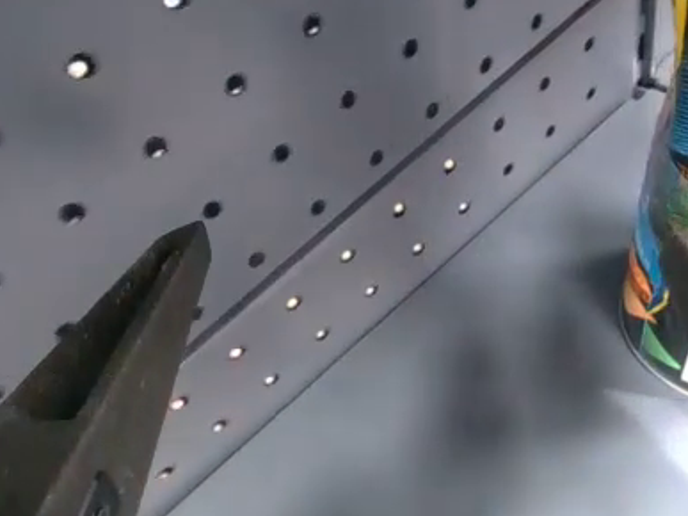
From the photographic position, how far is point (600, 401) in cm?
18.9

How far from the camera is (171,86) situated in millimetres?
145

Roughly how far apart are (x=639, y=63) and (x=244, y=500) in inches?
9.56

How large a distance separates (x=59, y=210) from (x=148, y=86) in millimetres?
36

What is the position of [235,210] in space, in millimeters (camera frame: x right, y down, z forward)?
(-31, -13, 173)

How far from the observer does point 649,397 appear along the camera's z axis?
18.4cm

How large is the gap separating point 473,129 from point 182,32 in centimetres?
11.1

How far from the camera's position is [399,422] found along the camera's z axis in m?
0.211

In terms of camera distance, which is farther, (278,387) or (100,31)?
(278,387)

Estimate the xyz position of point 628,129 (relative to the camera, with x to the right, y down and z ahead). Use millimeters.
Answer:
(122, -55, 243)

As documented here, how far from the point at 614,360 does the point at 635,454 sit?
31 millimetres

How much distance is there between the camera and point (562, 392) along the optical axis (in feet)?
0.636

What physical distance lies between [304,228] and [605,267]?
4.39 inches

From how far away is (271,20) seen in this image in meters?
0.150

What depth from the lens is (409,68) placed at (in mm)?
182

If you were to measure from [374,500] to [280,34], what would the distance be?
0.150 metres

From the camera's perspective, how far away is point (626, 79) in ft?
0.818

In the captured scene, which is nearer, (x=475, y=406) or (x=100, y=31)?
(x=100, y=31)

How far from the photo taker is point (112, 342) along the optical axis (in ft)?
0.314

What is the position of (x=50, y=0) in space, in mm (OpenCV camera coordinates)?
(-58, -51, 124)

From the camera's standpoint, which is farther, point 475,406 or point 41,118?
point 475,406
